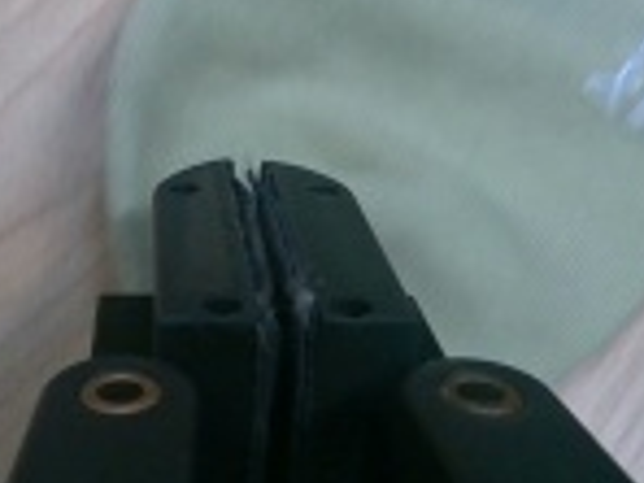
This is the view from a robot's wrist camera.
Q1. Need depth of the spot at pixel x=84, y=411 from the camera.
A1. Approx. 6.6cm.

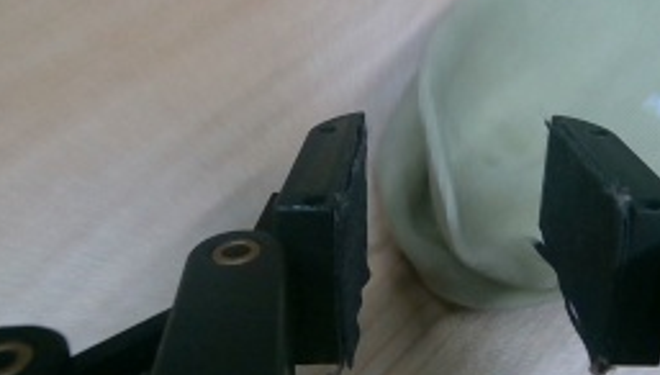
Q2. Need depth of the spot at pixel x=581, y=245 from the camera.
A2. Approx. 8.2cm.

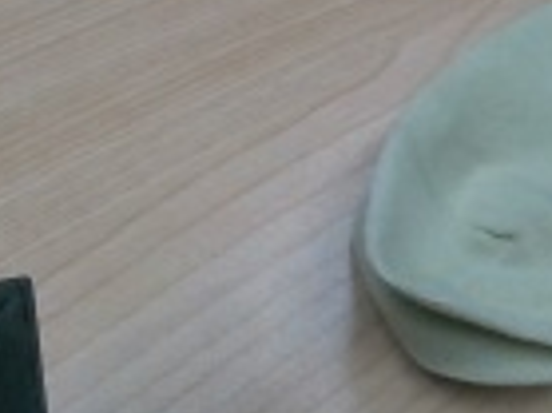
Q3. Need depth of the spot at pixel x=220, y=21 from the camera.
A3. Approx. 21.3cm.

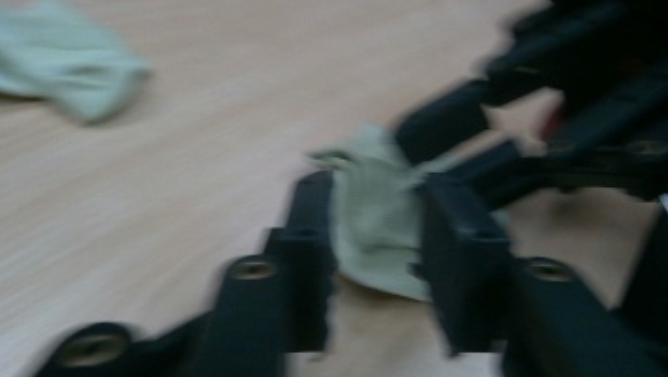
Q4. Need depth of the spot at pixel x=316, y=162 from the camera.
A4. Approx. 20.5cm.

